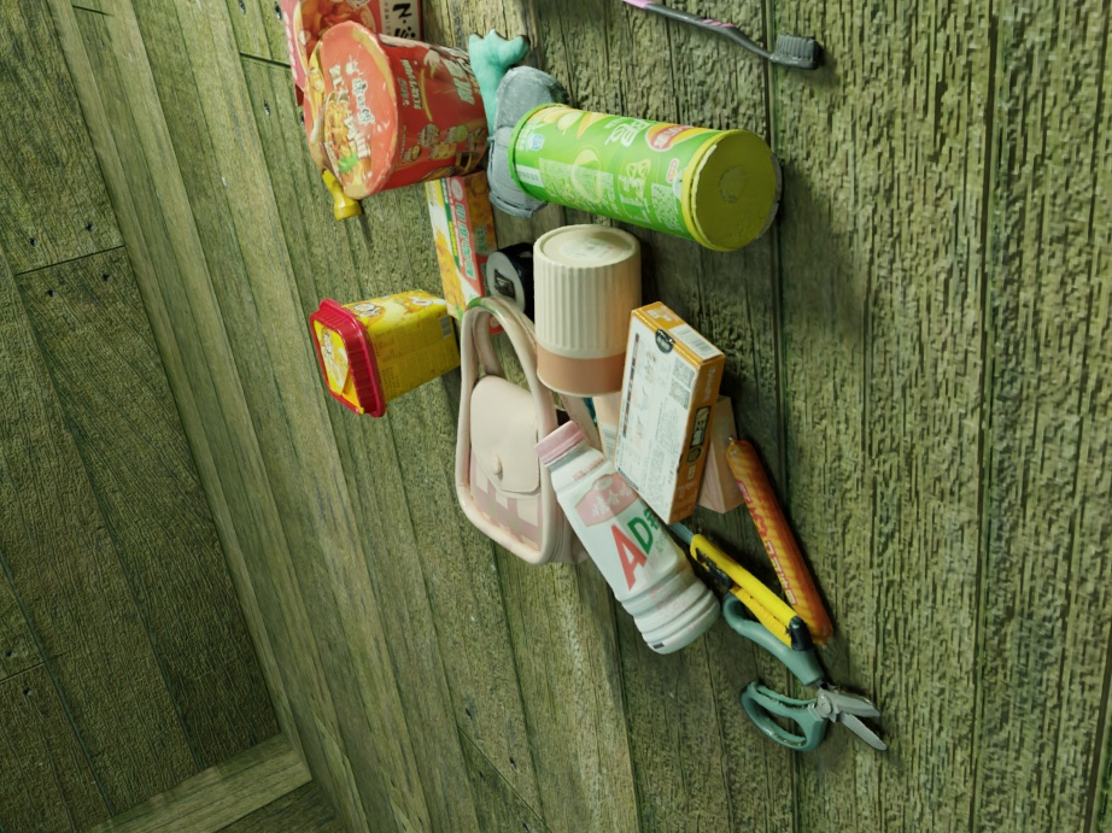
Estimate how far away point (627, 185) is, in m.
0.70
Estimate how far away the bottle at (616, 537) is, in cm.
89.0
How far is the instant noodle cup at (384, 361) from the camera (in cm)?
116.0
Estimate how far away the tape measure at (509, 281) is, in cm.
96.3
